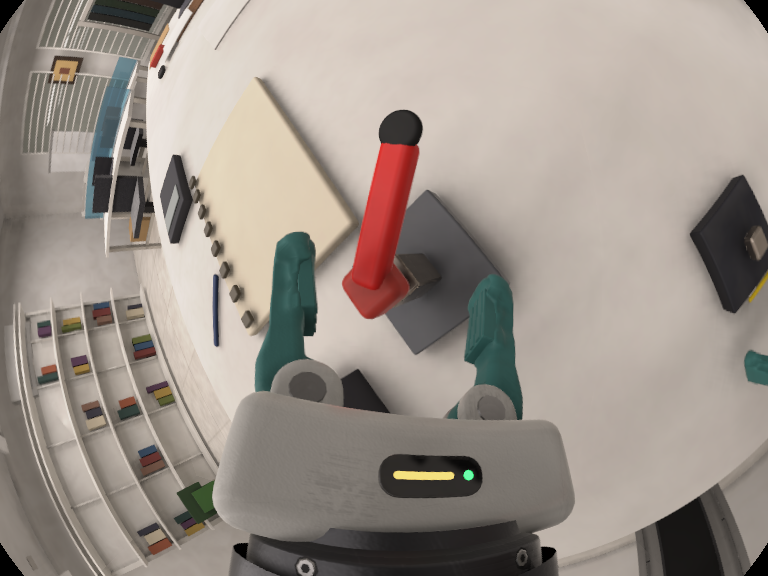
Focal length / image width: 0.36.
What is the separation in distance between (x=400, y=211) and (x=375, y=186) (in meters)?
0.016

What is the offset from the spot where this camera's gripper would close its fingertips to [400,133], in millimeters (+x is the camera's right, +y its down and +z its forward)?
(1, -62, -11)

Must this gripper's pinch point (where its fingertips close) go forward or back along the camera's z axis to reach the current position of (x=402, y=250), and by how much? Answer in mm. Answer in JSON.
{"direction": "forward", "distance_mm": 82}

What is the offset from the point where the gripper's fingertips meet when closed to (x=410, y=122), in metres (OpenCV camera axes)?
(0.006, -0.067, -0.014)

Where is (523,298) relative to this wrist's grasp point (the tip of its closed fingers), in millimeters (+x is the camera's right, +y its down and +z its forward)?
(93, 15, 59)

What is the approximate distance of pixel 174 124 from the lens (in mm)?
495

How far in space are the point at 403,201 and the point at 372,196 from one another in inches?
0.57

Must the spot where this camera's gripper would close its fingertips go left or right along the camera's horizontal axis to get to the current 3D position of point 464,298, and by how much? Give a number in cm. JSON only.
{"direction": "right", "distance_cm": 4.9}

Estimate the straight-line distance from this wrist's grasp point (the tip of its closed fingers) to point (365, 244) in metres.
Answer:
0.020

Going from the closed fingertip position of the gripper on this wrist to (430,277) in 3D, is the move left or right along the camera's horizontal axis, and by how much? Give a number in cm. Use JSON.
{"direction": "right", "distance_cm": 2.3}

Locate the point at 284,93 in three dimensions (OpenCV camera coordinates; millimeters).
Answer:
(-125, -245, 275)

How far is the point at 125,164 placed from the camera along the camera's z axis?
7.931ft

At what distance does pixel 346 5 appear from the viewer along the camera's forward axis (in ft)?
0.703

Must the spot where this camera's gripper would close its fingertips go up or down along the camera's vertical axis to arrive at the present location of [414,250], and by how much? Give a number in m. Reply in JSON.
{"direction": "up", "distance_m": 0.020}

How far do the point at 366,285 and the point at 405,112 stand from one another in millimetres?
84

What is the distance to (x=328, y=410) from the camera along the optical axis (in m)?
0.046

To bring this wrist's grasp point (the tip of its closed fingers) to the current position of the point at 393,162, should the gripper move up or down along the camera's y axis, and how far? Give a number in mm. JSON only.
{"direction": "up", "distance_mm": 49}

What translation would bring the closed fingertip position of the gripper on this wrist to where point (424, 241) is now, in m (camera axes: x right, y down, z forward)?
(0.023, -0.026, 0.073)

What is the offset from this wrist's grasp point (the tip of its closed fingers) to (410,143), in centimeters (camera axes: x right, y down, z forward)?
(0.6, -5.7, -1.1)

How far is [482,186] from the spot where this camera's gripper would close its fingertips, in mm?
113
